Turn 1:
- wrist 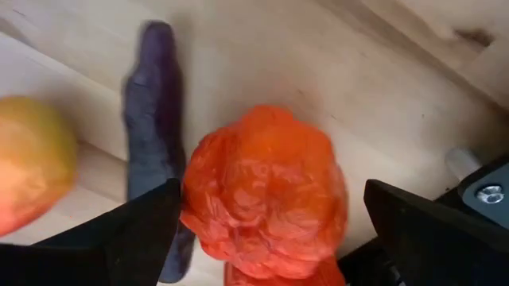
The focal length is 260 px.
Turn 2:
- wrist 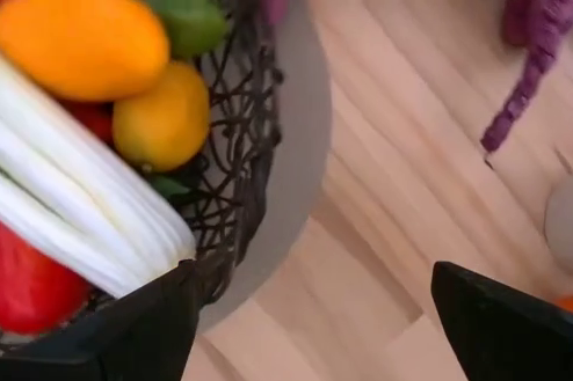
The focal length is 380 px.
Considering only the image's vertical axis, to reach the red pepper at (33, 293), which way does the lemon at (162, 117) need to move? down
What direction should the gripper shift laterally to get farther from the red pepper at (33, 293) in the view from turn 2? right
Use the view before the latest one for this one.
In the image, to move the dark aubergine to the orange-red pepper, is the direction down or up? down
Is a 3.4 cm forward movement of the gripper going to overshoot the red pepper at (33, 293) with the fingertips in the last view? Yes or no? no
